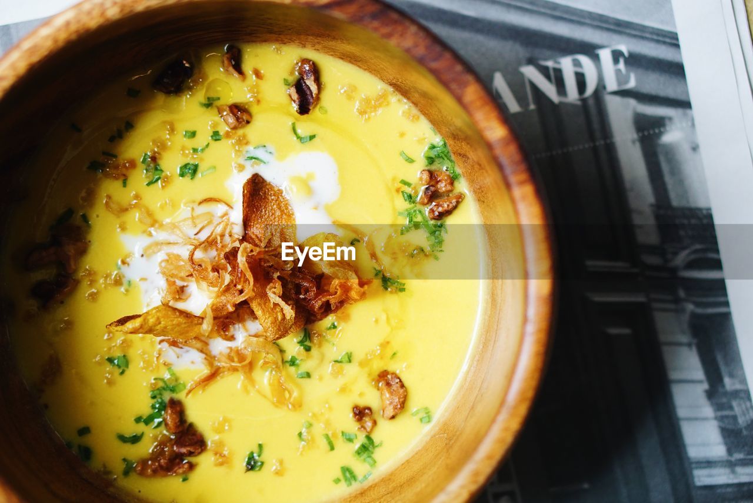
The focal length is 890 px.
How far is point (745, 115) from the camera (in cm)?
27.7
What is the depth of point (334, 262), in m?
0.240
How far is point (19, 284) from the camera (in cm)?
24.9
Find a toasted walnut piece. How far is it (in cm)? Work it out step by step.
Pixel: (172, 445)
Edge pixels: (158, 476), (182, 403)
Span in the image = sqrt((182 - 158)^2 + (476 - 403)^2) = 77 px
True span ≈ 2.1 cm
Distance from the camera = focal length * true span / span in the image = 890 * 2.1 / 77 = 24.3 cm
